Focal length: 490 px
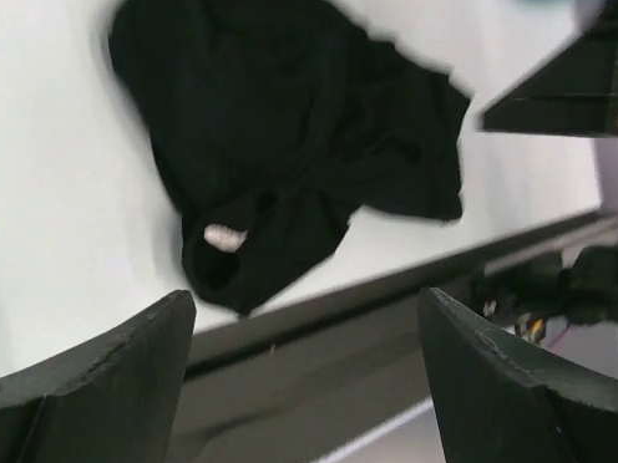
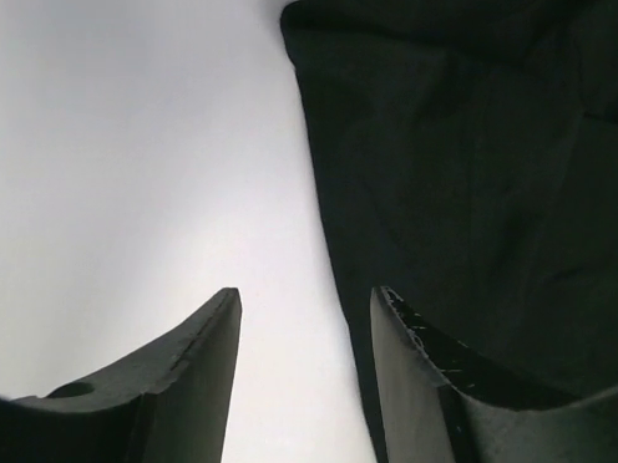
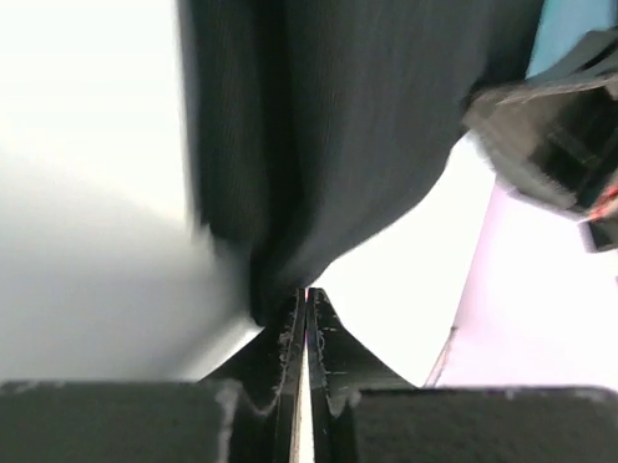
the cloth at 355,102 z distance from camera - 0.142m
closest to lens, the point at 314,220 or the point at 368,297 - the point at 314,220
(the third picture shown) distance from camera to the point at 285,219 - 0.137m
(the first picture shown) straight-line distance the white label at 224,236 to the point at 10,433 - 0.347m
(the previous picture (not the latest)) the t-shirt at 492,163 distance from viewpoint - 0.248m
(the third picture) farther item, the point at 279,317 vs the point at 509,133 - the point at 509,133
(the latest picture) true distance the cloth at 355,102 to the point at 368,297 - 0.138m
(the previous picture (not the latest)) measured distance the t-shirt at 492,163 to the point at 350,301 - 0.104m
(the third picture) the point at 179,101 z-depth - 0.094m
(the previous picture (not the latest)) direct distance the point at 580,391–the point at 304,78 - 0.305m
